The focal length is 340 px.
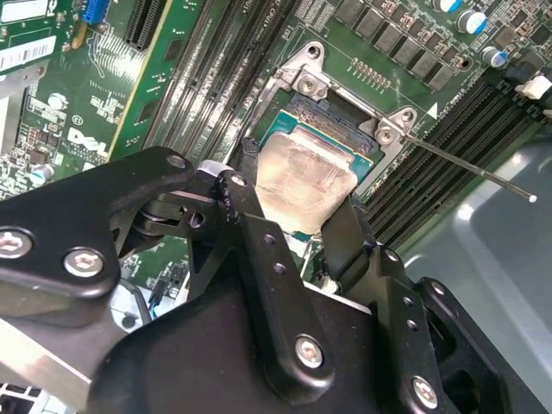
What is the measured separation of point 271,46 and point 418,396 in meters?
0.14

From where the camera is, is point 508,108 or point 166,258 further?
point 166,258

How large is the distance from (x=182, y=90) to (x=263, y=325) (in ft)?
0.41

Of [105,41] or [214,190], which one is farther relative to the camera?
[105,41]

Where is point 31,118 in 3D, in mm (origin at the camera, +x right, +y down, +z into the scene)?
(-122, -44, 169)

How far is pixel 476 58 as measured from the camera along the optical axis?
152 mm

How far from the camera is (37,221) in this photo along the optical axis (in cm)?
6.3

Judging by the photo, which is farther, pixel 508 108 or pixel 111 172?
pixel 508 108

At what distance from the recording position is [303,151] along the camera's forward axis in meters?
0.14

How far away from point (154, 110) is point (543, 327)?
189 millimetres

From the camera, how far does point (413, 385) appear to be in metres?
0.07

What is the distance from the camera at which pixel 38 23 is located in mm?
108

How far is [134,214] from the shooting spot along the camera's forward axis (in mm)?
88

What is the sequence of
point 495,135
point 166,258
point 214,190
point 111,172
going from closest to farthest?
point 111,172, point 214,190, point 495,135, point 166,258

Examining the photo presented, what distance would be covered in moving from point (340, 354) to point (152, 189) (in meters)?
0.06

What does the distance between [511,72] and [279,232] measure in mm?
125

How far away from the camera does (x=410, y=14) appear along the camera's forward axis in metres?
0.14

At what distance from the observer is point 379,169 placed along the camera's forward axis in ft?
0.60

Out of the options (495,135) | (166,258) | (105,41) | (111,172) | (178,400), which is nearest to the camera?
(178,400)

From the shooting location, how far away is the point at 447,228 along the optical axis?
19.9 centimetres

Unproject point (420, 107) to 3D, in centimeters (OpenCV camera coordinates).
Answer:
(7.1, -4.7, 16.4)

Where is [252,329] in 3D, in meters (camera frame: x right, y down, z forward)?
(-0.004, 0.025, 0.068)

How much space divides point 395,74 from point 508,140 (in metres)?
0.07
